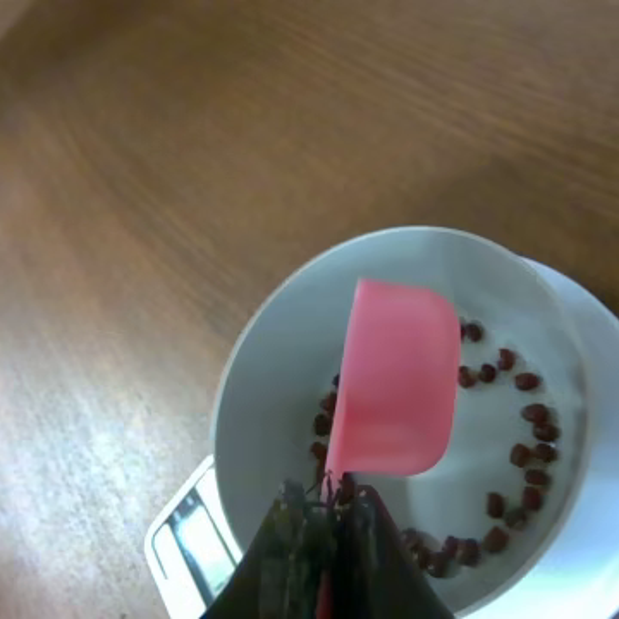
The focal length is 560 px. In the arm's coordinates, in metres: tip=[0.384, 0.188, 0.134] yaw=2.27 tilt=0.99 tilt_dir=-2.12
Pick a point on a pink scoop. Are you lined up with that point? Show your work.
Pink scoop: pixel (399, 368)
Spot straight below the gripper: (478, 555)
Offset right in the image ≈ 0.011 m (as if seen from straight overhead; perspective puts the point's pixel left of the landing spot)
Offset up in the image ≈ 0.025 m
Image right, in the arm's axes = (cos(yaw), sin(yaw)) = (cos(2.27), sin(2.27)) = (-0.644, 0.765)
Image up, in the arm's axes = (-sin(yaw), cos(yaw)) = (-0.765, -0.644)
Move = offset right × image right + offset up × image up = 0.011 × (-0.644, 0.765) + 0.025 × (-0.765, -0.644) = (-0.026, -0.008) m
Goal = tip + move = (0.384, 0.188) + (-0.026, -0.008) = (0.358, 0.180) m
Length of the move = √((-0.026)² + (-0.008)²) = 0.027 m
Lined up (within 0.02 m)? 0.027 ≥ 0.02, so no
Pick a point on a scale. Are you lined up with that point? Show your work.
Scale: pixel (590, 573)
Spot straight below the gripper: (478, 555)
Offset right in the image ≈ 0.031 m
Offset up in the image ≈ -0.005 m
Image right, in the arm's axes = (cos(yaw), sin(yaw)) = (cos(2.27), sin(2.27)) = (-0.644, 0.765)
Image up, in the arm's axes = (-sin(yaw), cos(yaw)) = (-0.765, -0.644)
Move = offset right × image right + offset up × image up = 0.031 × (-0.644, 0.765) + (-0.005) × (-0.765, -0.644) = (-0.016, 0.027) m
Goal = tip + move = (0.384, 0.188) + (-0.016, 0.027) = (0.368, 0.215) m
Length of the move = √((-0.016)² + 0.027²) = 0.031 m
Lined up (within 0.02 m)? 0.031 ≥ 0.02, so no
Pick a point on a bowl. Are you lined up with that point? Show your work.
Bowl: pixel (284, 360)
Spot straight below the gripper: (478, 555)
Offset right in the image ≈ -0.060 m
Offset up in the image ≈ 0.067 m
Image right, in the arm's axes = (cos(yaw), sin(yaw)) = (cos(2.27), sin(2.27)) = (-0.644, 0.765)
Image up, in the arm's axes = (-sin(yaw), cos(yaw)) = (-0.765, -0.644)
Move = offset right × image right + offset up × image up = -0.060 × (-0.644, 0.765) + 0.067 × (-0.765, -0.644) = (-0.013, -0.089) m
Goal = tip + move = (0.384, 0.188) + (-0.013, -0.089) = (0.371, 0.099) m
Length of the move = √((-0.013)² + (-0.089)²) = 0.090 m
Lined up (within 0.02 m)? 0.090 ≥ 0.02, so no
